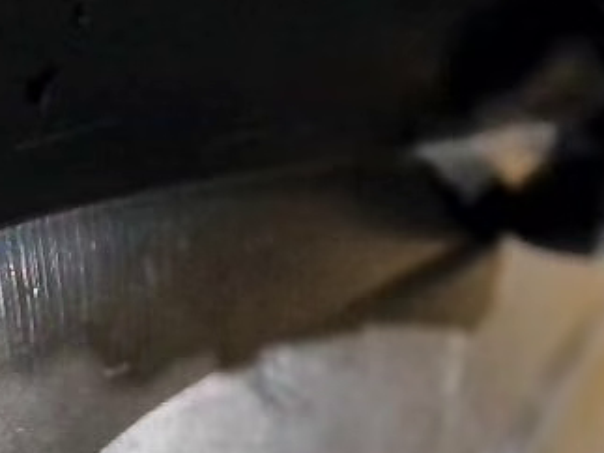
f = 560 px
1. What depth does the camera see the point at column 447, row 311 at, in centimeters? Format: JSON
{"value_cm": 12.8}
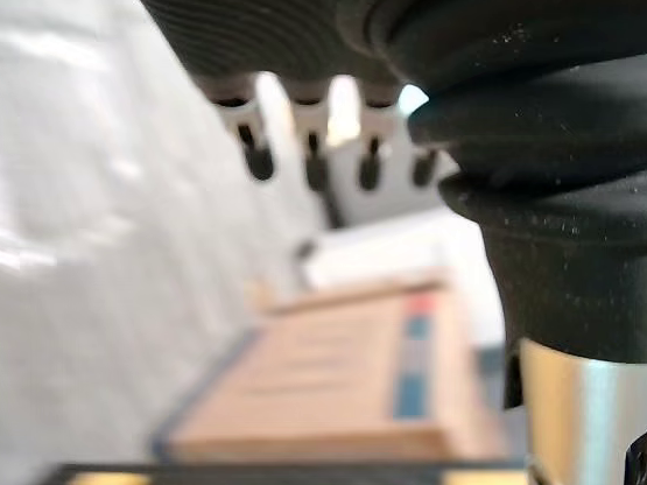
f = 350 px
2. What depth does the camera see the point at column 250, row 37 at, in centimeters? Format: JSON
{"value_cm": 7.6}
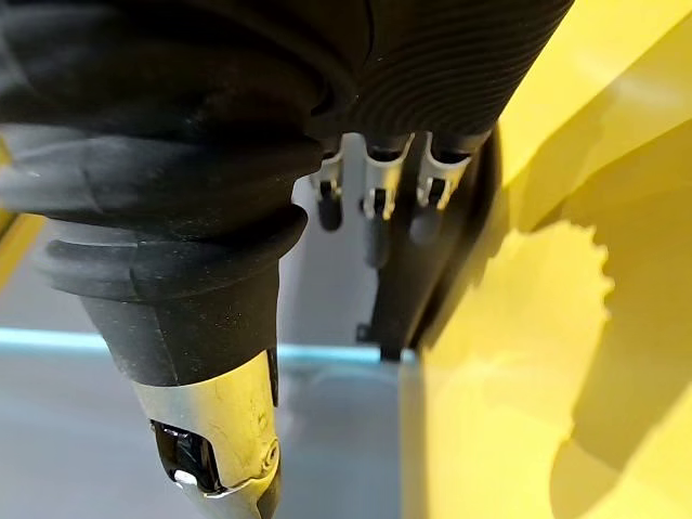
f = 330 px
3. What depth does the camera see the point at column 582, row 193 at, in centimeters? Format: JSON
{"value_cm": 13.5}
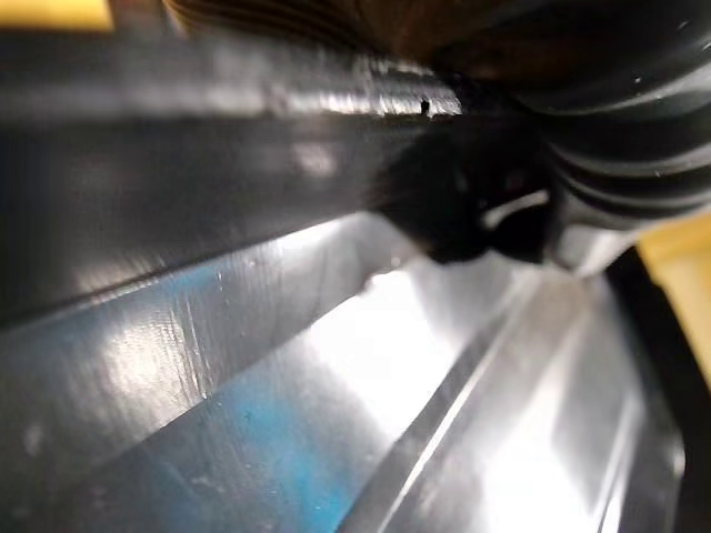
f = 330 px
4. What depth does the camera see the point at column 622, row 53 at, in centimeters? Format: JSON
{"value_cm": 4.5}
